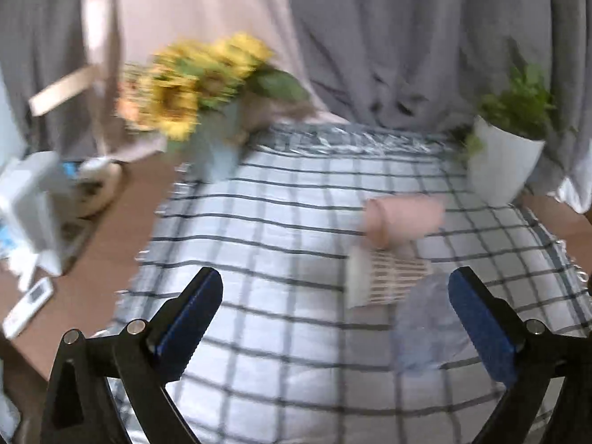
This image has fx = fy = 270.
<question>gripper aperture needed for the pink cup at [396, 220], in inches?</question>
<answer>2.6in</answer>
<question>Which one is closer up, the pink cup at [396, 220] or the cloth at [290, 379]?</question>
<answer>The cloth</answer>
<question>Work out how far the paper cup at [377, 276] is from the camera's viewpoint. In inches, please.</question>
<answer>11.1in</answer>
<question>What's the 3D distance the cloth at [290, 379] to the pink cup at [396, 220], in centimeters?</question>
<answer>23.7cm</answer>
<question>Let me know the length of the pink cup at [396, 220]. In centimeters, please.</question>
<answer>12.1cm</answer>
